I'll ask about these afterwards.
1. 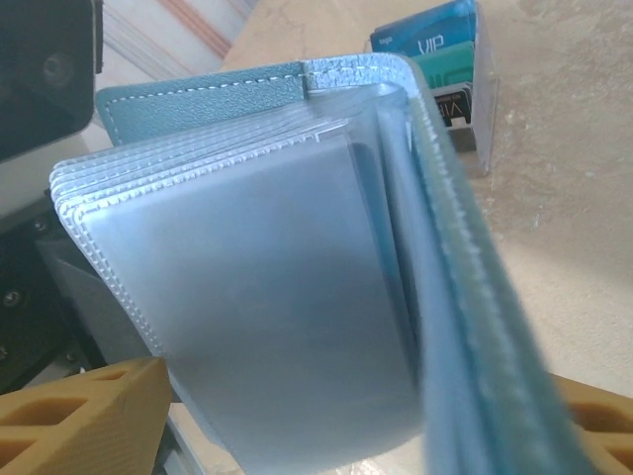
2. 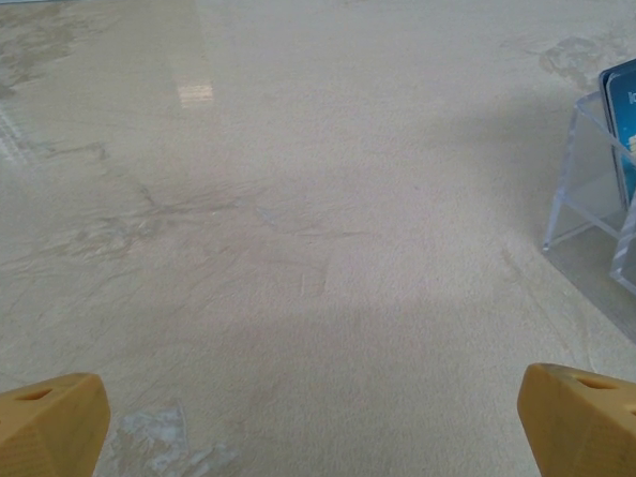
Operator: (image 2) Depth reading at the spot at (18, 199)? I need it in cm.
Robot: 20.9
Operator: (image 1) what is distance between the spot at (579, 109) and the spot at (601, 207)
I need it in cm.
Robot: 8.1
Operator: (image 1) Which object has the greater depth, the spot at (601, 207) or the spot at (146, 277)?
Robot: spot at (601, 207)
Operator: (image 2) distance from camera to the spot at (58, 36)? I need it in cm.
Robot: 30.9
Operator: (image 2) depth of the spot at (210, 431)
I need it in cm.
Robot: 14.5
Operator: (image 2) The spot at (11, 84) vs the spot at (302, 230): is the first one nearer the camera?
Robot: no
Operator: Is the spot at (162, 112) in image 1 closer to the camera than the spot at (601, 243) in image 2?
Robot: yes
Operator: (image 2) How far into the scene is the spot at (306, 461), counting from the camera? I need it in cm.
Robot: 14.0
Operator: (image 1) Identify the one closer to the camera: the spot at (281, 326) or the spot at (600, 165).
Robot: spot at (281, 326)
